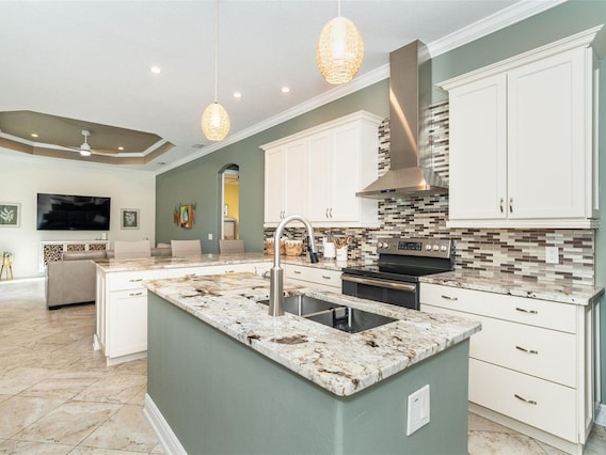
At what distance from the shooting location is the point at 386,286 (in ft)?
8.35

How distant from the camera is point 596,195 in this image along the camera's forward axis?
2.08m

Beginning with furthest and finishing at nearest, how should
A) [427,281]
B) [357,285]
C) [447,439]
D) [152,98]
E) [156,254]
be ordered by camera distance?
[156,254], [152,98], [357,285], [427,281], [447,439]

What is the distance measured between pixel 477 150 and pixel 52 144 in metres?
8.54

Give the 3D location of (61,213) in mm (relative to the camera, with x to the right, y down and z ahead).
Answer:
(-5859, -346, 7594)

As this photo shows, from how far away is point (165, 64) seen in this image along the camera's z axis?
3.18 meters

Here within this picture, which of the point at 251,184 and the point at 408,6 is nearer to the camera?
the point at 408,6

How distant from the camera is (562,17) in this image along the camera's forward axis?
92.7 inches

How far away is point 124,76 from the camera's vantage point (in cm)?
341

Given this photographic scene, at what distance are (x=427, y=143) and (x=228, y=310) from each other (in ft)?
8.03

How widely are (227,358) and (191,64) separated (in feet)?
9.82

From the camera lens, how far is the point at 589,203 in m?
2.00

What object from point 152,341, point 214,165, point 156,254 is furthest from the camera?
point 214,165

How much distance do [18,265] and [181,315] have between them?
806cm

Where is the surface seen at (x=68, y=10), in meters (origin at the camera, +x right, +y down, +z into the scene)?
(-1.76, -1.62, 2.35)

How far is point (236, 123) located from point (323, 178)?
6.95ft

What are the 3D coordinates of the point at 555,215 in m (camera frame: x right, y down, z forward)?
(1.57, -0.08, 2.11)

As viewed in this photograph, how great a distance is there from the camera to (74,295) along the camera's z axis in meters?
4.69

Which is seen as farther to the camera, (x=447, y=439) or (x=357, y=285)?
(x=357, y=285)

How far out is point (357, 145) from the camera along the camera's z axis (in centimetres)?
329

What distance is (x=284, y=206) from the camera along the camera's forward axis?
4184 mm

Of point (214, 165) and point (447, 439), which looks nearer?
point (447, 439)

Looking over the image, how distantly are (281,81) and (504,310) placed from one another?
3.03m
